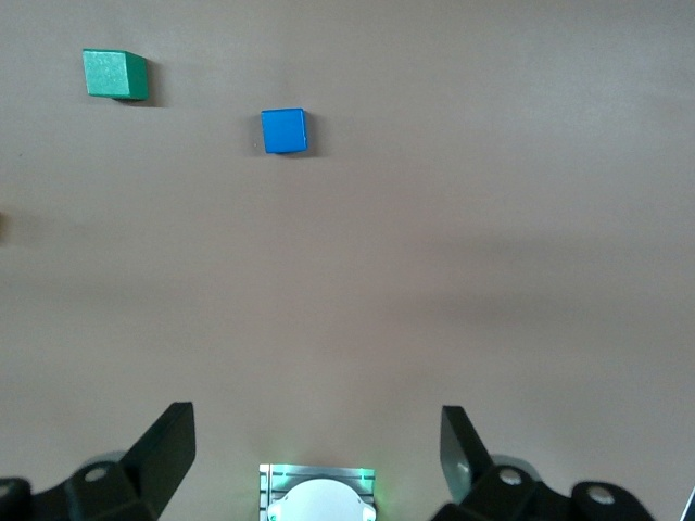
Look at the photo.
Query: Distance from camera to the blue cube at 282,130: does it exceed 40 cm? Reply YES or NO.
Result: YES
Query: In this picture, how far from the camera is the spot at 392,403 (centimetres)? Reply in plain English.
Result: The distance from the camera to the spot at 392,403 is 67.9 cm.
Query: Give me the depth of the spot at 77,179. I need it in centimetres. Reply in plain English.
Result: The spot at 77,179 lies at roughly 55.8 cm from the camera.
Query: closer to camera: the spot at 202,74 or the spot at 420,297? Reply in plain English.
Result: In this photo, of the spot at 202,74 and the spot at 420,297, the one closer to the camera is the spot at 202,74.
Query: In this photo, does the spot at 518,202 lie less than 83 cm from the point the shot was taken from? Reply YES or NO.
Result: YES
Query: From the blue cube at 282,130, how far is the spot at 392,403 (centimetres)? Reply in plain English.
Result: The distance from the blue cube at 282,130 to the spot at 392,403 is 45.0 cm.
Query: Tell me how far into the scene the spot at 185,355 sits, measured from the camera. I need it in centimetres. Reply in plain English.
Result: The distance between the lens and the spot at 185,355 is 64.2 cm.
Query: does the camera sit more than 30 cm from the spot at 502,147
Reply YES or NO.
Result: YES
